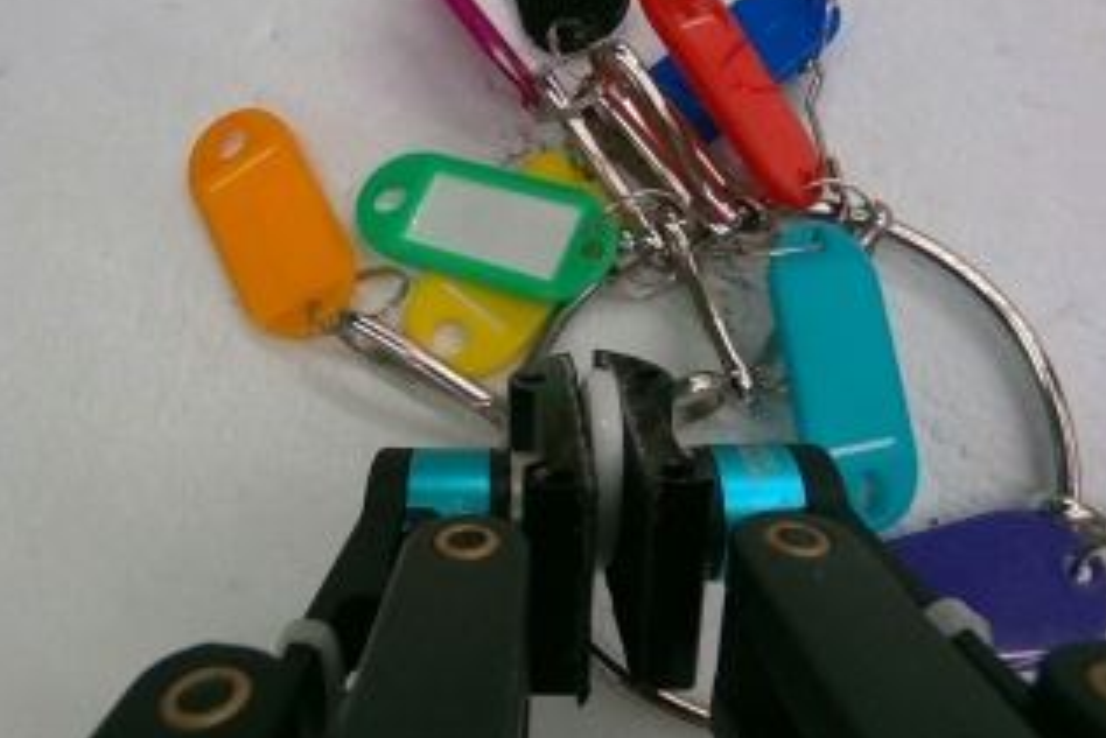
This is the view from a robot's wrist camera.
### Let's figure out how wide the orange plastic key tag at column 278, row 236 is. Use mm. Return JSON.
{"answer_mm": 21}

